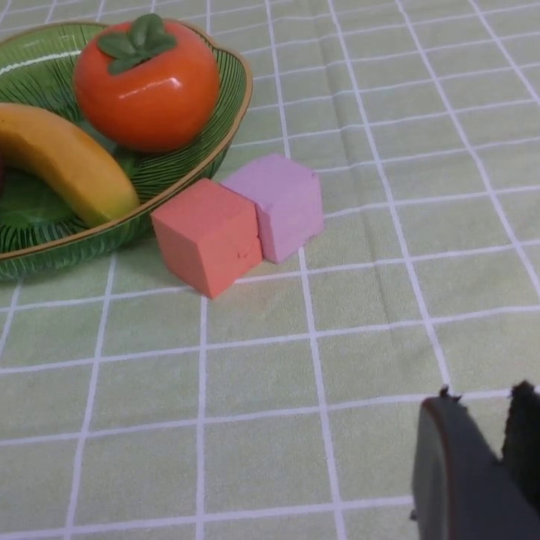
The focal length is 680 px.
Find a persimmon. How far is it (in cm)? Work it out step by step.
Location: (147, 70)
Endpoints: (86, 45), (208, 119)
Size in pixels = sqrt((208 - 86)**2 + (119 - 45)**2) = 143 px
Physical size ~ 7.9 cm
Distance from the camera = focal length * physical size / size in pixels = 680 * 7.9 / 143 = 37.6 cm
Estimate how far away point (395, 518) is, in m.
0.223
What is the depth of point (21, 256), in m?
0.299
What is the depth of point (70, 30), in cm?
45.8
